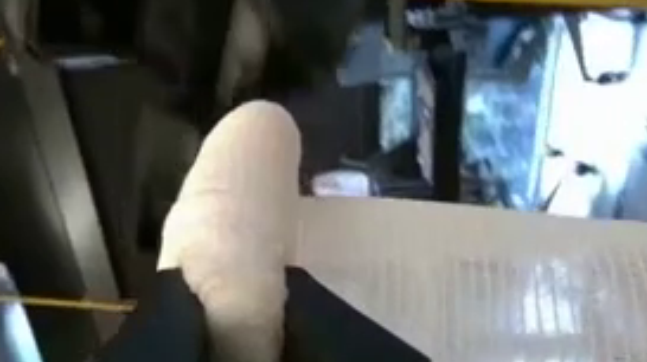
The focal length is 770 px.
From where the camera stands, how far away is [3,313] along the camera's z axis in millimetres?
3680

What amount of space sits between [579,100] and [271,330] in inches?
138.80

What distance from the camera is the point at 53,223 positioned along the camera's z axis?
155.00 inches

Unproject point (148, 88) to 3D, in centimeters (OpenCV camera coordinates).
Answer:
(-6.5, -3.4, 27.5)

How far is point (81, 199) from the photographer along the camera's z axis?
12.648 feet

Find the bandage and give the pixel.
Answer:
[233,259]

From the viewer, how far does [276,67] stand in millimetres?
259

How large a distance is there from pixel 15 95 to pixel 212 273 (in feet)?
12.460

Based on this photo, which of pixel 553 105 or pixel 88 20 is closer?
pixel 88 20

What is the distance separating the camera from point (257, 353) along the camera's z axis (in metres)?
0.090

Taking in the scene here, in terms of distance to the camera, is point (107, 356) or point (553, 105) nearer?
point (107, 356)

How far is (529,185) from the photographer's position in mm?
3800

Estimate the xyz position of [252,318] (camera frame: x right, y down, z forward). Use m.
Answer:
(-0.009, 0.016, 0.091)

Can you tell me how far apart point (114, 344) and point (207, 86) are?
19.7 cm

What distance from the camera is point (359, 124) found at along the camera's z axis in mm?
3723

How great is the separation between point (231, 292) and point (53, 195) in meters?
4.017

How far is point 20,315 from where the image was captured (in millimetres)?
3839
